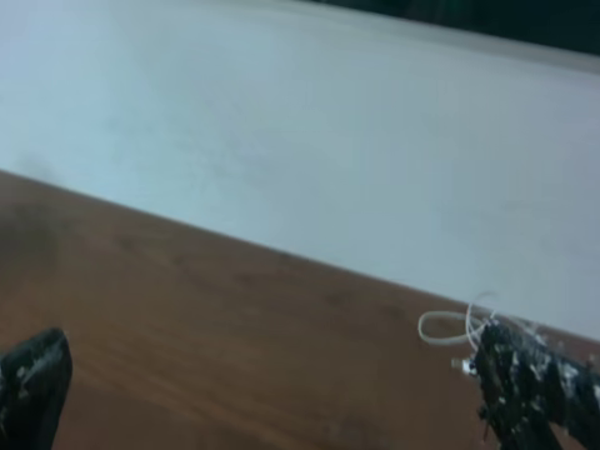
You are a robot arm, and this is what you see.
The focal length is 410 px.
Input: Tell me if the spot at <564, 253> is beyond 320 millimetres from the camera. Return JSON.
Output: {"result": true}
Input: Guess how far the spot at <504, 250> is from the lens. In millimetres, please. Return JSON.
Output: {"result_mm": 641}
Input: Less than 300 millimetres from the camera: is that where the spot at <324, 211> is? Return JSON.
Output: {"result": false}
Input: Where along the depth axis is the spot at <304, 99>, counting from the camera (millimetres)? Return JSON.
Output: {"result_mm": 591}
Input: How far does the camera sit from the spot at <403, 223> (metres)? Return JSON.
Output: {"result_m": 0.647}
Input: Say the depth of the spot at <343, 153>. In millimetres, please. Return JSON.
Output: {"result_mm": 616}
